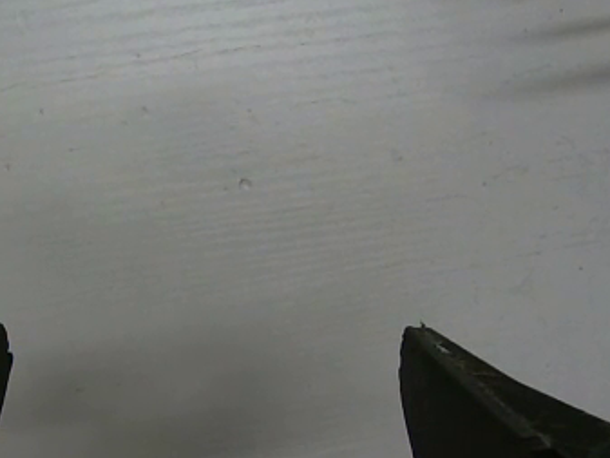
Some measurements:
Is the spot at (305, 67) less than 10 cm away from where the picture was taken? Reply YES or NO. Answer: NO
how much further back is the spot at (543, 201) compared to the spot at (600, 444) Answer: About 17.9 cm
which is nearer, the spot at (118, 47) or the spot at (462, 429) Answer: The spot at (462, 429)
what is distance of the spot at (491, 234) to the camera Answer: About 26.4 cm
What distance is the spot at (514, 105) from the camera at? Answer: About 25.9 cm
Please give distance of the spot at (305, 67) from the spot at (118, 47). Answer: About 6.3 cm
